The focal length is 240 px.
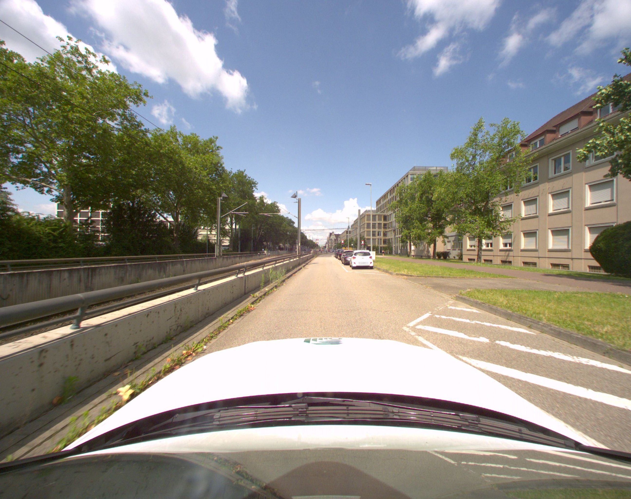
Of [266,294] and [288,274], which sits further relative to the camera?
[288,274]

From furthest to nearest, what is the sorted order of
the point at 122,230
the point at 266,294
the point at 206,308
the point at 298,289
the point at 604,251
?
the point at 122,230 > the point at 604,251 > the point at 298,289 > the point at 266,294 > the point at 206,308

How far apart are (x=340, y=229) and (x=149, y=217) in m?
39.4

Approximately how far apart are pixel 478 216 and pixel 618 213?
30.8ft

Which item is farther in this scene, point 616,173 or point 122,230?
point 122,230

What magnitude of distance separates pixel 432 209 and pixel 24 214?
41765 millimetres

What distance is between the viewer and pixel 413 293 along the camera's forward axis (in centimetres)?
808

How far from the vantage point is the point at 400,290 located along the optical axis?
890 centimetres

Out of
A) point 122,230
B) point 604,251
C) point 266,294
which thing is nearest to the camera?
point 266,294

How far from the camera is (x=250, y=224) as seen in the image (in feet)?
235

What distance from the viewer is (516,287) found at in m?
9.60

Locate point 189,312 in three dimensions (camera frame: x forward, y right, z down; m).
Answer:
(4.41, -2.44, 1.19)

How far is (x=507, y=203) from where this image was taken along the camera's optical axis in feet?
97.0

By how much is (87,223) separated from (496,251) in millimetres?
45550

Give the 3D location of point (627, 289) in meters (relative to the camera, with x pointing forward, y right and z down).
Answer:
(9.17, 11.96, 1.58)

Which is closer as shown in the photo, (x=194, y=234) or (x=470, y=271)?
(x=470, y=271)

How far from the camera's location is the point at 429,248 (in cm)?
4800

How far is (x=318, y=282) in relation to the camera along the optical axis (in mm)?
11388

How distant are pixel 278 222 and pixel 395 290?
6794cm

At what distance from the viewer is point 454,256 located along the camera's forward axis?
146 feet

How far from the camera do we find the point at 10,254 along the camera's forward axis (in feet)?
51.9

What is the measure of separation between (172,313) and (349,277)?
33.7ft

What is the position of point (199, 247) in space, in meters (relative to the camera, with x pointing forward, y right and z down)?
(39.92, -20.41, -0.04)
